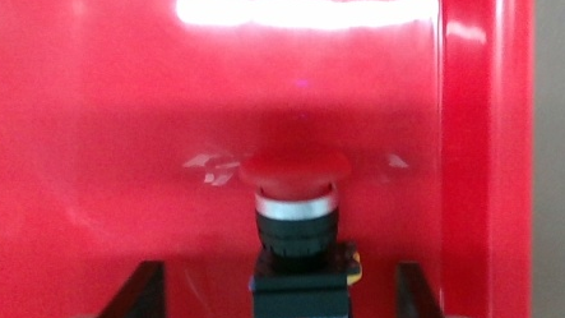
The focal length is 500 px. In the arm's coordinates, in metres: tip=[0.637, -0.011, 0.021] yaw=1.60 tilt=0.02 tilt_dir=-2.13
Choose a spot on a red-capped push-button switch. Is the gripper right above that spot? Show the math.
Red-capped push-button switch: pixel (297, 222)
Where the gripper would land: (280, 280)
Gap right in the image ≈ 0.007 m
Gap up in the image ≈ 0.021 m
Image right, in the arm's axes = (cos(yaw), sin(yaw)) = (cos(1.60), sin(1.60)) = (-0.029, 1.000)
Image up, in the arm's axes = (-sin(yaw), cos(yaw)) = (-1.000, -0.029)
Move = gap right × image right + gap up × image up = 0.007 × (-0.029, 1.000) + 0.021 × (-1.000, -0.029) = (-0.021, 0.006) m
Target = tip + move = (0.637, -0.011) + (-0.021, 0.006) = (0.616, -0.005) m
Length of the move = √((-0.021)² + 0.006²) = 0.022 m
Lined up (within 0.02 m)? 0.022 ≥ 0.02, so no
